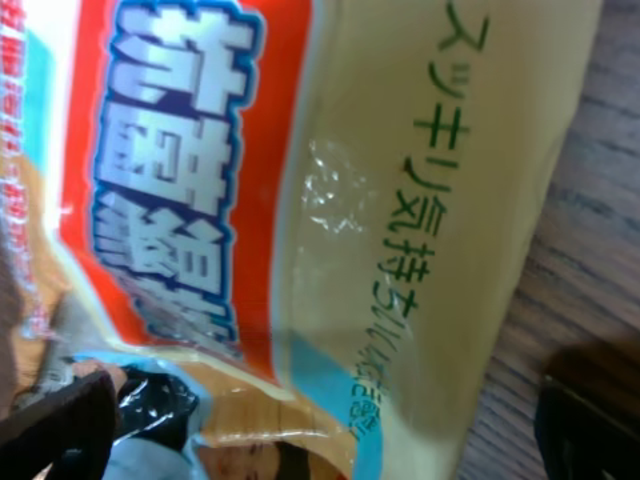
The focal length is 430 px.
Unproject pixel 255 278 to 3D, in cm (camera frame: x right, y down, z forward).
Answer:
(-1.1, 0.6, 7.4)

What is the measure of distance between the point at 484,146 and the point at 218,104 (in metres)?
0.041

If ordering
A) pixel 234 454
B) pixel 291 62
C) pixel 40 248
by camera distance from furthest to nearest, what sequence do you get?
pixel 234 454 → pixel 40 248 → pixel 291 62

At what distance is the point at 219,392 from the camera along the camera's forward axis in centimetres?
11.1

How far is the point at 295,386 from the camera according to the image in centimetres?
9.1

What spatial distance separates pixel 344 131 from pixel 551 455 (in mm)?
78

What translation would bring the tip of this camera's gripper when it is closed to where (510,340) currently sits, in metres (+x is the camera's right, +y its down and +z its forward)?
(0.042, -0.012, 0.001)

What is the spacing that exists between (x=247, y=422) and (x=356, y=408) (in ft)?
0.108

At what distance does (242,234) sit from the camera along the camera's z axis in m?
0.070

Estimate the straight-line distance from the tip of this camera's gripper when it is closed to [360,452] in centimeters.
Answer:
1.6

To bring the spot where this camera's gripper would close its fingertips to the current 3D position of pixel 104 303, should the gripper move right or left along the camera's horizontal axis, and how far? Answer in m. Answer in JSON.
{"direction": "left", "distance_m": 0.047}

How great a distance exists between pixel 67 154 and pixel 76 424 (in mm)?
50

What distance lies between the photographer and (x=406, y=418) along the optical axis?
0.086 meters

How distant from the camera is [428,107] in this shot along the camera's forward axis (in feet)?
0.206

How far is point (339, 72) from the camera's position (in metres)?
0.061

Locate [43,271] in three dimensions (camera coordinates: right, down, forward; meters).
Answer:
(-0.059, 0.007, 0.092)

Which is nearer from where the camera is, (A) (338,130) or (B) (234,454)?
(A) (338,130)

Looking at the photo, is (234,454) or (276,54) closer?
(276,54)

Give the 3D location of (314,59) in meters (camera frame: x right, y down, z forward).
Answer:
(-0.001, -0.025, 0.061)

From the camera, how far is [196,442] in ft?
0.364

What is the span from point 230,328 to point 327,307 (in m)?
0.021

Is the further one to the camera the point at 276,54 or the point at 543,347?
the point at 543,347

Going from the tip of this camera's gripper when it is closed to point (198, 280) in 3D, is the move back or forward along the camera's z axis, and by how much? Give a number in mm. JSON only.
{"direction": "back", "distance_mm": 18}

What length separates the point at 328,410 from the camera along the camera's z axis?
0.307ft

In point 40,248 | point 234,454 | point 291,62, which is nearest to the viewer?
point 291,62

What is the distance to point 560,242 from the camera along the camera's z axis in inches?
3.48
